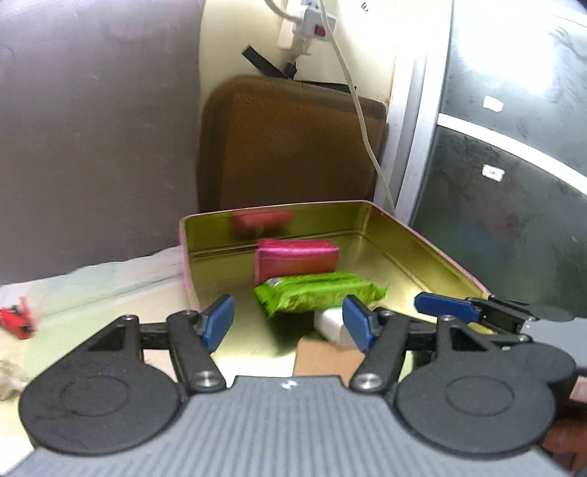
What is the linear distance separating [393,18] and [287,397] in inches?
25.58

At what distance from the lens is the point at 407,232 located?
0.383m

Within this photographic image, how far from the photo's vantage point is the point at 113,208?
1.116 feet

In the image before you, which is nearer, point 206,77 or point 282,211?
point 206,77

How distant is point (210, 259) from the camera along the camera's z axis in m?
0.376

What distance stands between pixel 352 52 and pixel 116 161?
1.447 ft

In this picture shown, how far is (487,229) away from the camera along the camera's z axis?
0.392 metres

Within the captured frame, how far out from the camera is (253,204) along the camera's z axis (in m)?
0.441

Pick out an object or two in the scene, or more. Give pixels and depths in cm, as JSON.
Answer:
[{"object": "white charger block", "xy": [332, 326], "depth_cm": 25.0}, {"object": "brown padded case", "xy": [293, 146], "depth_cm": 42.0}, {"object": "gold tin tray", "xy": [421, 252], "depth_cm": 35.9}, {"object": "green packet", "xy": [319, 295], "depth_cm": 26.4}, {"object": "pink packet", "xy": [297, 258], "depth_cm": 31.4}, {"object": "dark cabinet", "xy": [514, 183], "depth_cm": 32.8}]

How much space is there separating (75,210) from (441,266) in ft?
1.712

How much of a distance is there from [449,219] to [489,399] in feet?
1.651

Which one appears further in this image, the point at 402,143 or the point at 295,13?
the point at 402,143

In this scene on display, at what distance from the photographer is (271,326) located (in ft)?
0.937

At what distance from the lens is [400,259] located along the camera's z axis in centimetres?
40.0

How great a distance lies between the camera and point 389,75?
0.472 meters

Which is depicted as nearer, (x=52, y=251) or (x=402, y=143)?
(x=52, y=251)

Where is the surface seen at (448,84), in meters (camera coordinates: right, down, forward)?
(0.307, -0.296, 0.387)

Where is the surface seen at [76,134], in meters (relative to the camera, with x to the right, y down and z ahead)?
(-0.279, -0.142, 0.264)
